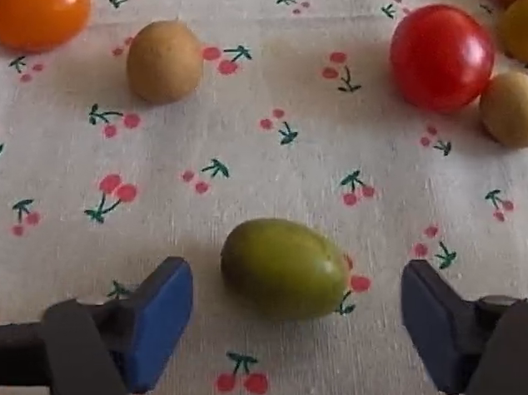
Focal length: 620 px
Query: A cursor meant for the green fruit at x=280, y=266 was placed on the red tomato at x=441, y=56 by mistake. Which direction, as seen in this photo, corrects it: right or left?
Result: Left
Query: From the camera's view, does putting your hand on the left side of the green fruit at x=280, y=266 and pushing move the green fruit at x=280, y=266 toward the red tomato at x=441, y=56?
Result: Yes
